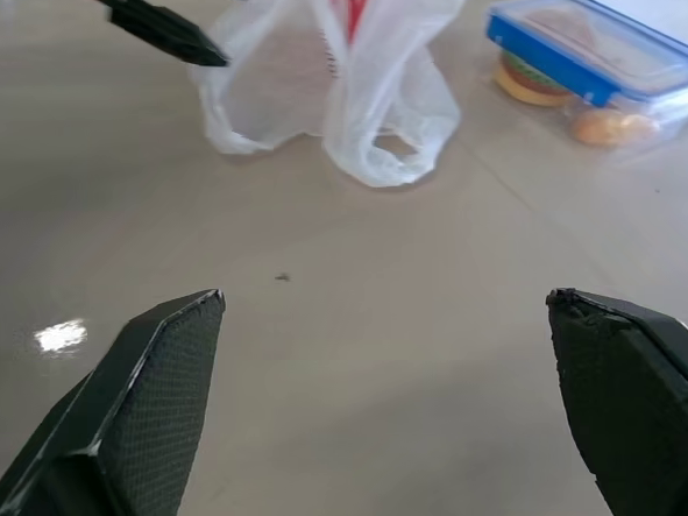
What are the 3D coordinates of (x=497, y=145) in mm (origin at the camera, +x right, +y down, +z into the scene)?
(139, -102, 417)

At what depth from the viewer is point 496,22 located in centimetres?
43.9

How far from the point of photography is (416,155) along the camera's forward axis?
38.2 cm

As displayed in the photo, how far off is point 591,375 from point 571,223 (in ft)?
0.99

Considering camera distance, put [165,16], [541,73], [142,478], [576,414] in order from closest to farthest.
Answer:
[142,478], [576,414], [165,16], [541,73]

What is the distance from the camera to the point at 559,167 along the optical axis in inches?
15.82

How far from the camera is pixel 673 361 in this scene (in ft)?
0.21

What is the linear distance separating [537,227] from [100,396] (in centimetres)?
33.7

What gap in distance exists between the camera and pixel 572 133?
0.44 metres

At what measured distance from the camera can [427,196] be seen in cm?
35.9

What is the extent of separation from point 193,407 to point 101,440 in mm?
27

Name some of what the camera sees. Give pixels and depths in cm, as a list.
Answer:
- bag [348,80]: 35.9 cm

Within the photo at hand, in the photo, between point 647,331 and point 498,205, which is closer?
point 647,331

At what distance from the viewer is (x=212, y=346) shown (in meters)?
0.10

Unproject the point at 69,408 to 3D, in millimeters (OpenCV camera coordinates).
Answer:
(-36, 20, 60)

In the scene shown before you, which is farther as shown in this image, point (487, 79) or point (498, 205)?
point (487, 79)

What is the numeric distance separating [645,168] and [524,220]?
15.3cm

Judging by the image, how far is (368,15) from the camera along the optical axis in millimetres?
368
